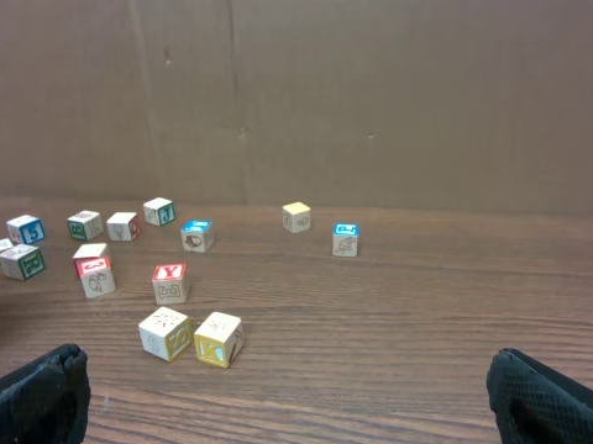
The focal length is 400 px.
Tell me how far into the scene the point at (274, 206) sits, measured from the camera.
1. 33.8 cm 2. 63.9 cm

2.

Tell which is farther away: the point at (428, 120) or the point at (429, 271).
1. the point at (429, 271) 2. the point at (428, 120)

2.

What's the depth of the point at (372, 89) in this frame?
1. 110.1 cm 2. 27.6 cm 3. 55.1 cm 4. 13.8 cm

3.

